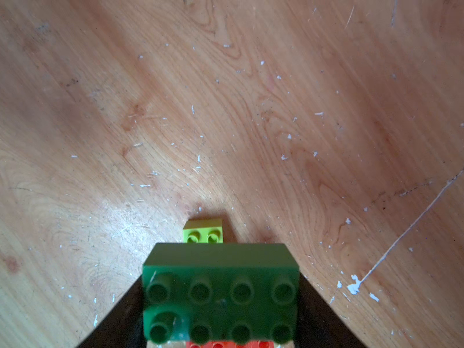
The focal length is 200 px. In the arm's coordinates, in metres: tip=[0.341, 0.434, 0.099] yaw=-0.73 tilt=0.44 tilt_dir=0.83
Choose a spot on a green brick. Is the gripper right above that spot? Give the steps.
Green brick: at (220, 291)
Spot straight below the gripper: (223, 282)
Offset right in the image ≈ -0.001 m
Offset up in the image ≈ 0.011 m (measured parallel to the ground, though from here the point appears below the landing spot)
Image right, in the arm's axes = (cos(yaw), sin(yaw)) = (cos(-0.73), sin(-0.73)) = (0.745, -0.667)
Image up, in the arm's axes = (-sin(yaw), cos(yaw)) = (0.667, 0.745)
Move = offset right × image right + offset up × image up = -0.001 × (0.745, -0.667) + 0.011 × (0.667, 0.745) = (0.007, 0.009) m
Goal = tip + move = (0.341, 0.434) + (0.007, 0.009) = (0.348, 0.443) m
Length of the move = √(0.007² + 0.009²) = 0.011 m
Lined up (within 0.02 m)? 0.011 < 0.02, so yes
